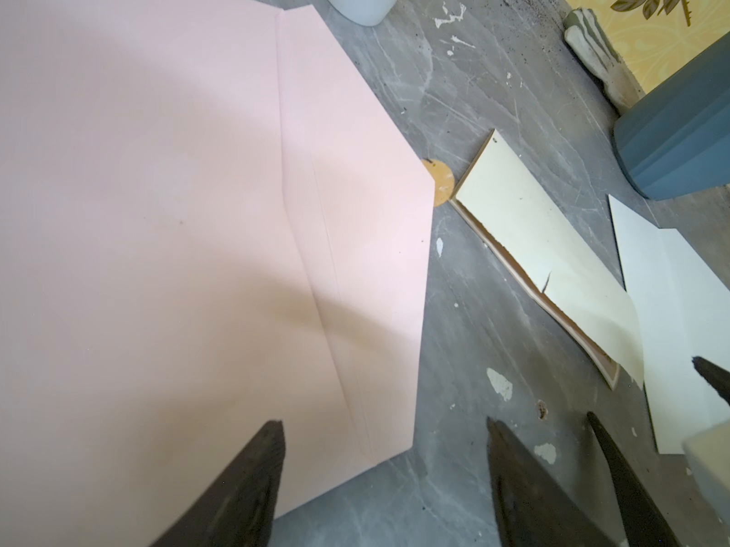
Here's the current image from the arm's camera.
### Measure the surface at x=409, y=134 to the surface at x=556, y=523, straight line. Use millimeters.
186 mm.

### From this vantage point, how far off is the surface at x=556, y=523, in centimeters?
5.8 cm.

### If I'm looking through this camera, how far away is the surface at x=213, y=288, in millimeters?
119 mm.

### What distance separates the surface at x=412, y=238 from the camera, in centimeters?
14.7 cm.

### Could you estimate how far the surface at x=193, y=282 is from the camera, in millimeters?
116 mm.

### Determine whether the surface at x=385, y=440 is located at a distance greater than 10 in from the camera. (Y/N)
N.

